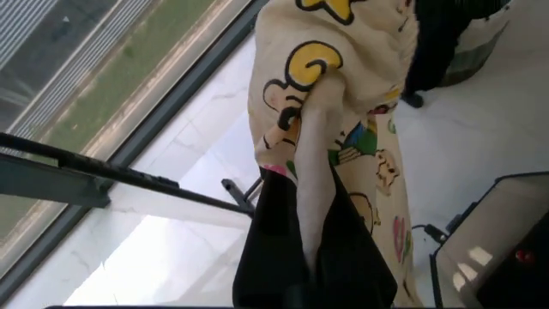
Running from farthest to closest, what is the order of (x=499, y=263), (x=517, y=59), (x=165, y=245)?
(x=165, y=245)
(x=517, y=59)
(x=499, y=263)

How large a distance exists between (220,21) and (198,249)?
0.959m

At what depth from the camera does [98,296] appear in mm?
1063

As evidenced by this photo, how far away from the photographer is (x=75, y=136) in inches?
43.40

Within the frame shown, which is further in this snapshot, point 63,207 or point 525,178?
point 63,207

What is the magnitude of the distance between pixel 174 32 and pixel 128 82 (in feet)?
0.914

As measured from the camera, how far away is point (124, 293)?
40.56 inches

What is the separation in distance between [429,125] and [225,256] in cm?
75.8

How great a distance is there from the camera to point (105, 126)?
1.160 metres

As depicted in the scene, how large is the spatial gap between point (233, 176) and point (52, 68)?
0.709 meters

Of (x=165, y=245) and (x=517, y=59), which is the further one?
(x=165, y=245)

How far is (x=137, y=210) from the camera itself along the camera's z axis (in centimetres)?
113.9

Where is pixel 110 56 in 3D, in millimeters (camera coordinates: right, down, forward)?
(-604, -359, 1033)

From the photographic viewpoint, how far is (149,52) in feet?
3.679

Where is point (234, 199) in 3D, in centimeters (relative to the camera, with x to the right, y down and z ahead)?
(-13.8, 16.3, 99.6)

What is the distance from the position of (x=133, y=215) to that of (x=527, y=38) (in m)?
1.425

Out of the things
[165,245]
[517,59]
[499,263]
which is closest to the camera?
[499,263]

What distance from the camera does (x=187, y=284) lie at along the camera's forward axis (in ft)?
3.179

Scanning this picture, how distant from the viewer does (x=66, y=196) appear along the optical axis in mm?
1122

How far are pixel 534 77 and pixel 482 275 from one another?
535 mm

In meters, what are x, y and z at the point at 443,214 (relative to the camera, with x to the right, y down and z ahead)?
(0.422, 0.151, 0.695)

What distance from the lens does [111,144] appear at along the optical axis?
1211mm

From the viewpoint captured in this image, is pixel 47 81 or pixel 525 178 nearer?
pixel 525 178
